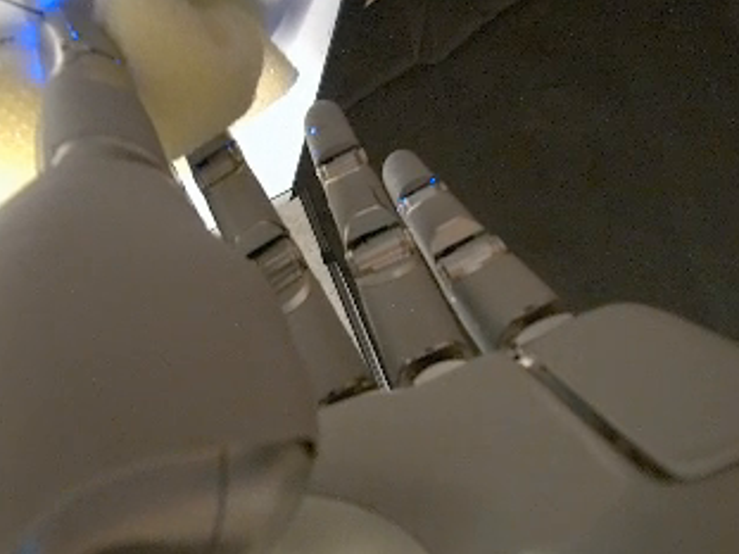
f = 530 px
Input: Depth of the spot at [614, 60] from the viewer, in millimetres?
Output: 541
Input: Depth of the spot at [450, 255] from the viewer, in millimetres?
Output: 117
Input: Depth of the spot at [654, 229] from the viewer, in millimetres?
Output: 574
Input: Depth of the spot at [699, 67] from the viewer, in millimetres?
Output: 506
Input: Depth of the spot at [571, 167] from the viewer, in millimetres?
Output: 600
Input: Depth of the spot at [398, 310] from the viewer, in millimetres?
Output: 107
